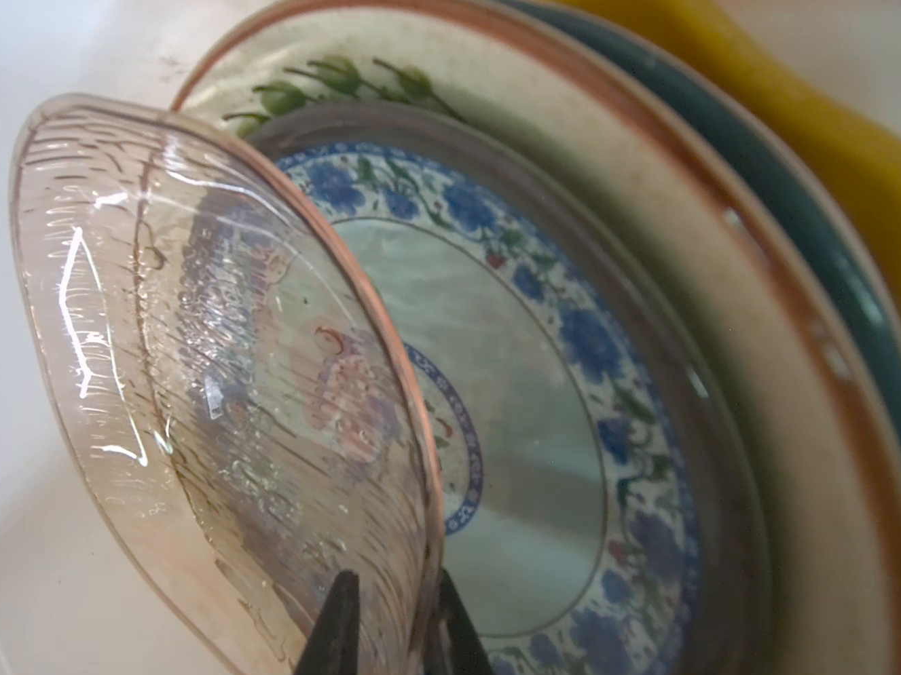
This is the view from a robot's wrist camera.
Question: Where's the yellow scalloped plate seen at 877,176 relative to you, gripper frame, all three ways in inches?
Answer: right by 2.9 in; up by 3.0 in; forward by 0.3 in

Question: What translation, sideways and vertical only, points the jaws at the blue flowered plate seen at 605,549 in inches?
Answer: right by 1.7 in; up by 0.5 in

Question: How far away does the blue flowered plate seen at 605,549 sit from the point where this was shot in inches?
Answer: 3.4 in

